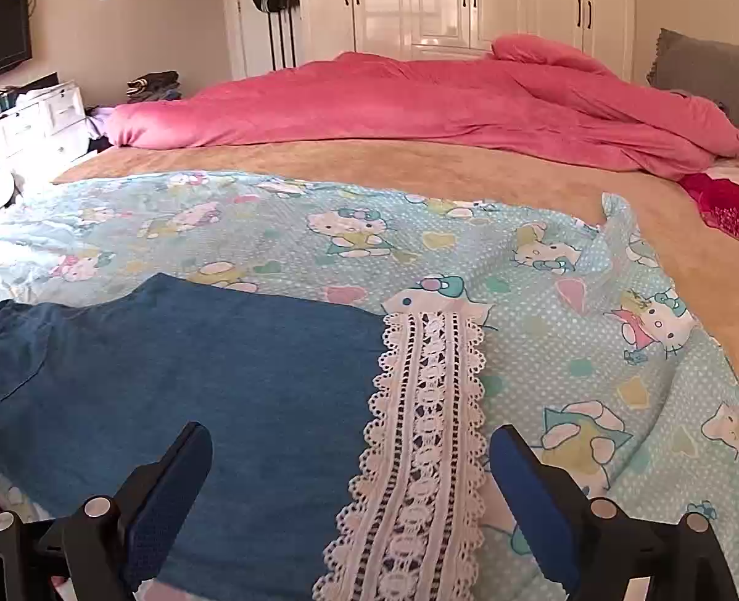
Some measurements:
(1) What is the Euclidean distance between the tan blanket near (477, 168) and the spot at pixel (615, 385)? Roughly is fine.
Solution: Approx. 48 cm.
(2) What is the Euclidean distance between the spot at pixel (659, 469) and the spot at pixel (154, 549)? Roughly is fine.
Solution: Approx. 26 cm.
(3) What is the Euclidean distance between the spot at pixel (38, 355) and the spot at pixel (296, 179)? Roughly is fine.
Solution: Approx. 41 cm.
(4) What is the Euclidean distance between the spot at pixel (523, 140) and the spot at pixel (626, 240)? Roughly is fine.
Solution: Approx. 45 cm.
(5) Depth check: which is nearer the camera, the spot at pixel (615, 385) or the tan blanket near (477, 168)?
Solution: The spot at pixel (615, 385).
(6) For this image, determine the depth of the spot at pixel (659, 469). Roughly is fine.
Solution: Approx. 17 cm.
